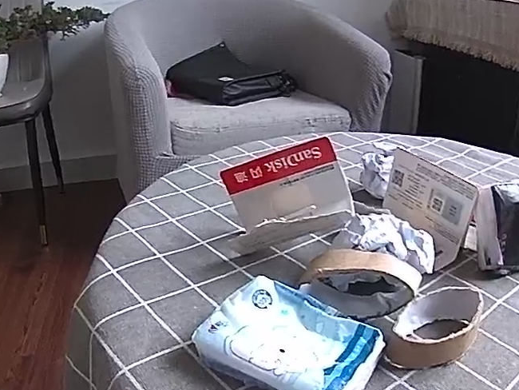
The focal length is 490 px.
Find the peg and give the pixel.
No peg visible

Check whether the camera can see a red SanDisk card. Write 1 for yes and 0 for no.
1

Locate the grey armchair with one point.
<260, 118>

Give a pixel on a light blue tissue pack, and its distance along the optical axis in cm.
<290, 343>, 21.5 cm

